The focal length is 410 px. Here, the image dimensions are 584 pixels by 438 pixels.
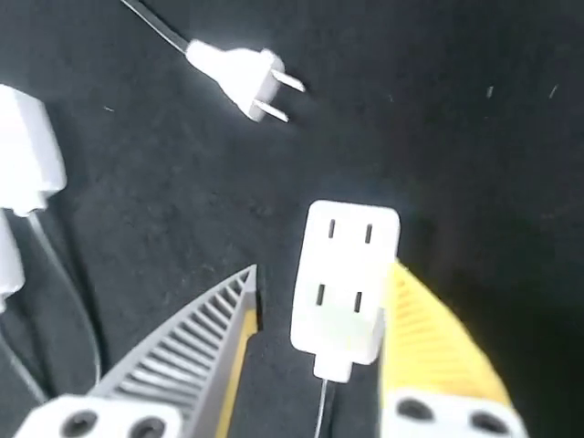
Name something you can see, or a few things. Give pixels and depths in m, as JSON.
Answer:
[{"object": "white outlet socket", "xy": [346, 284], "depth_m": 0.136}]

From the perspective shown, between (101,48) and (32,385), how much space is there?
0.158 meters

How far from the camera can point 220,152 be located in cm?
17.6

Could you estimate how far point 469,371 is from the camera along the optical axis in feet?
0.278

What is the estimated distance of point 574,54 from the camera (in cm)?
14.4

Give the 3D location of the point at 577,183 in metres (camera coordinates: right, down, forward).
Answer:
(0.099, -0.010, 0.139)

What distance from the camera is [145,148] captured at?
18.6 cm

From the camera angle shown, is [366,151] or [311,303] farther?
[366,151]

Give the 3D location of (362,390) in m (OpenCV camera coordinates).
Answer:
(0.029, 0.063, 0.149)

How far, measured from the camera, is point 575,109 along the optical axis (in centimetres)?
14.2

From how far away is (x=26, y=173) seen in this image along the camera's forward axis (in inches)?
7.13

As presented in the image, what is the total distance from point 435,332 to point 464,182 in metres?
0.071

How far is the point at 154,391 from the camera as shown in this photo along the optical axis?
0.268 feet

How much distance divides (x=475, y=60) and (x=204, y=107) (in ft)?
0.357

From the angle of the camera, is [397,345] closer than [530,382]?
Yes

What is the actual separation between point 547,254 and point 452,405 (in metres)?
0.090

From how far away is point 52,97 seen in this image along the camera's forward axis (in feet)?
0.671
